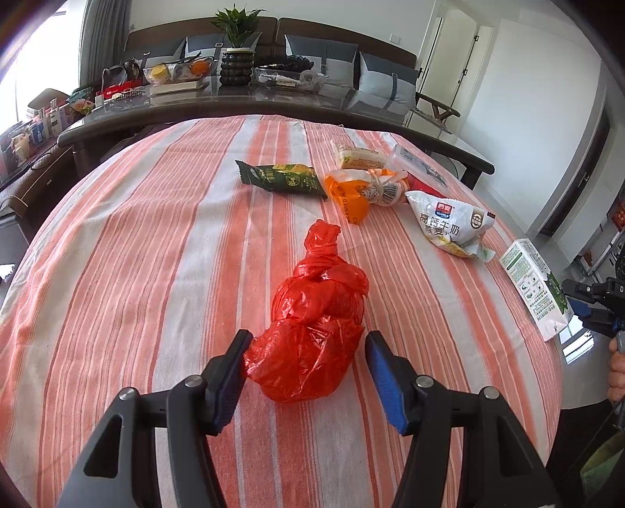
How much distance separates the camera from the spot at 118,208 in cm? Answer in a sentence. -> The spot at 118,208 sits 16.0 centimeters from the camera.
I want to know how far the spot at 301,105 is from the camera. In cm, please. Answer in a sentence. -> The estimated depth of the spot at 301,105 from the camera is 41.4 centimeters.
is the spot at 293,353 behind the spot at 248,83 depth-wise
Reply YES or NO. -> NO.
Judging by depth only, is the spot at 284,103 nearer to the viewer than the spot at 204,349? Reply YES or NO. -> NO.
